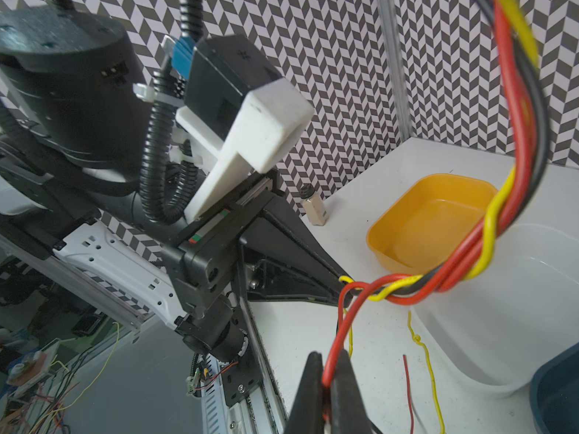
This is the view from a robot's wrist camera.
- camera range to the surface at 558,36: 16 inches.
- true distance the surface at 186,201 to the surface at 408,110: 35 inches.
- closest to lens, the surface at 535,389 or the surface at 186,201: The surface at 186,201.
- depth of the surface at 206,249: 6 inches.
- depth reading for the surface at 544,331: 12 inches.
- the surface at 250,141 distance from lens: 4 inches.
